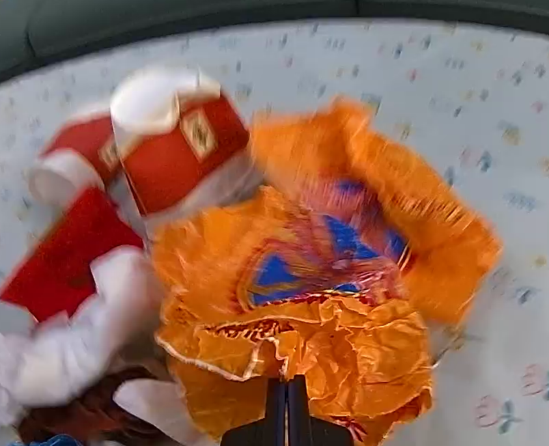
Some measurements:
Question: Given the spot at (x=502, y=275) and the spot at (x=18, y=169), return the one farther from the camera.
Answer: The spot at (x=18, y=169)

